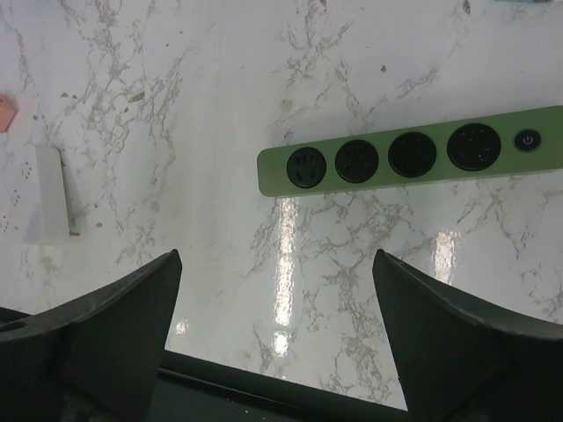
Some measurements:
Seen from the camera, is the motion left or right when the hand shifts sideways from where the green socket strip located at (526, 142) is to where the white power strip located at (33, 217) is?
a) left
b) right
a) left
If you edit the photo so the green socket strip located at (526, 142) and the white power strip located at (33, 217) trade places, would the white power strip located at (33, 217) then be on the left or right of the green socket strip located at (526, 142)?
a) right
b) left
a) right
